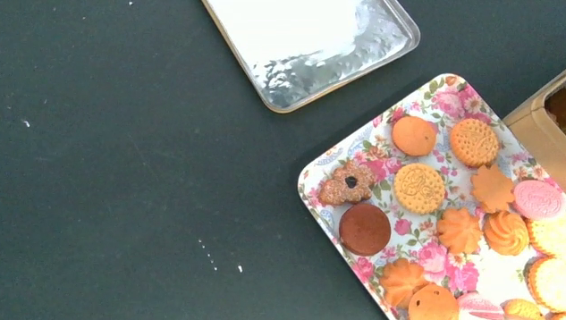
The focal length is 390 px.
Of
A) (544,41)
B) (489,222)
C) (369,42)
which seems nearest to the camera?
(489,222)

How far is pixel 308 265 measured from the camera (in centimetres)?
33.1

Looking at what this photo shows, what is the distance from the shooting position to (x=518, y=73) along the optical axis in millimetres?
426

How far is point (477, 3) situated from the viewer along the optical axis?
0.451 m

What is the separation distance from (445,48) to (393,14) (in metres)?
0.066

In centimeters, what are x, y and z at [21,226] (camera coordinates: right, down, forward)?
(-21.5, 5.5, 30.8)

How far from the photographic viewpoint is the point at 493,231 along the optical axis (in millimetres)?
352

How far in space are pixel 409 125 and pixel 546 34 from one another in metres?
0.220

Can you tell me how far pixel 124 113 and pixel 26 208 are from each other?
0.115m

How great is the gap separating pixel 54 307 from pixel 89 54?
0.227m

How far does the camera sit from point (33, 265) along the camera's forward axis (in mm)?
300

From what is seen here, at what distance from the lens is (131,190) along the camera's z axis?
0.330m

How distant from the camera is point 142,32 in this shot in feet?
1.252

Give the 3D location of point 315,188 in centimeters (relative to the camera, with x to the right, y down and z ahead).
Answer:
(2.9, 2.5, 34.9)

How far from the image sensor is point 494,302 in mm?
338

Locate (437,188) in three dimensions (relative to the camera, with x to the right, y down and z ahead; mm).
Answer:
(142, 26, 359)

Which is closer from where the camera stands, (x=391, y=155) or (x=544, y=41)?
(x=391, y=155)

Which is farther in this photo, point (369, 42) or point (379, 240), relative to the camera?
point (369, 42)

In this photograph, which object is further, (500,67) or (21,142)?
(500,67)

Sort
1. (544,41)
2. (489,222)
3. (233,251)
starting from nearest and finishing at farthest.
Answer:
(233,251)
(489,222)
(544,41)

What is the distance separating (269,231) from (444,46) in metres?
0.275

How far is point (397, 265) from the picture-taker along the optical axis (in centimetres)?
33.2

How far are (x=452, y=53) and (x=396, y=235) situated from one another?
0.697 ft
